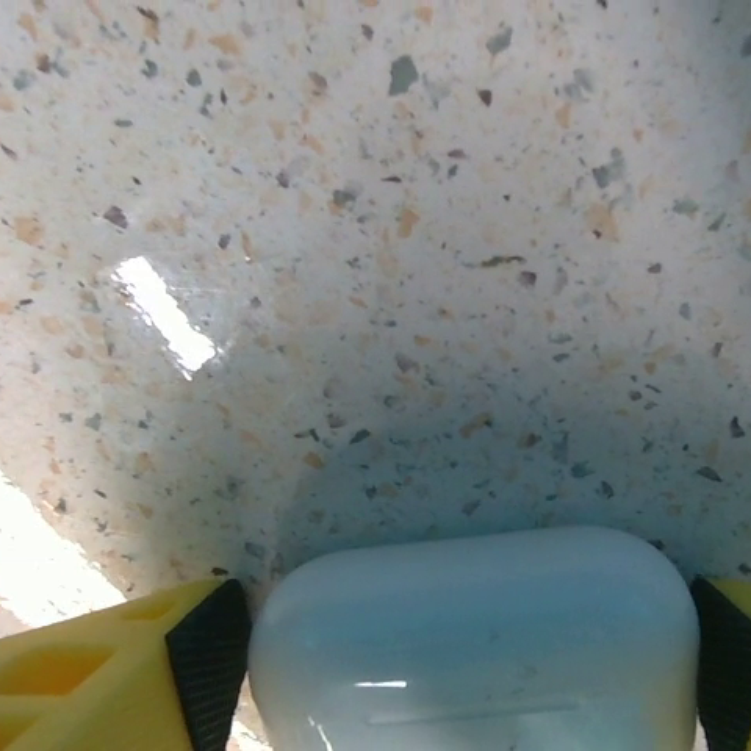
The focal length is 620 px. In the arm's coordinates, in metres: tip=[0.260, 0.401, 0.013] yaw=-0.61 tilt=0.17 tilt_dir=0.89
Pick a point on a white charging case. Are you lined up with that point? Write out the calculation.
White charging case: pixel (473, 645)
Where the gripper would land: (463, 609)
Offset right in the image ≈ 0.001 m
Offset up in the image ≈ 0.008 m (measured in the arm's xy plane; from this camera angle, the point appears below the landing spot)
Image right, in the arm's axes = (cos(yaw), sin(yaw)) = (cos(-0.61), sin(-0.61)) = (0.820, -0.573)
Image up, in the arm's axes = (-sin(yaw), cos(yaw)) = (0.573, 0.820)
Move = offset right · image right + offset up · image up = 0.001 · (0.820, -0.573) + 0.008 · (0.573, 0.820) = (0.005, 0.006) m
Goal = tip + move = (0.260, 0.401) + (0.005, 0.006) = (0.265, 0.407) m
Length of the move = √(0.005² + 0.006²) = 0.008 m
Lined up (within 0.02 m)? 0.008 < 0.02, so yes
